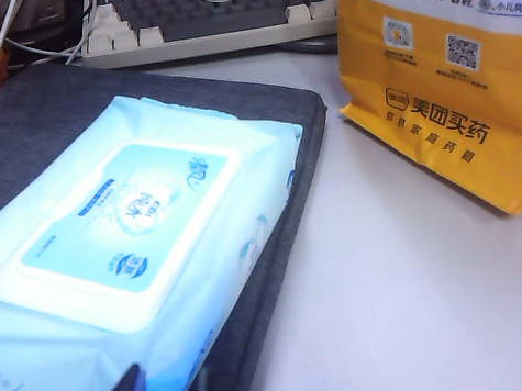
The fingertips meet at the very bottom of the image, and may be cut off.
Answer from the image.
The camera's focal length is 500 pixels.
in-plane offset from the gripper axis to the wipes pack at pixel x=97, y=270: left: 4 cm and down: 5 cm
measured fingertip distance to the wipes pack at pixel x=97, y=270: 11 cm
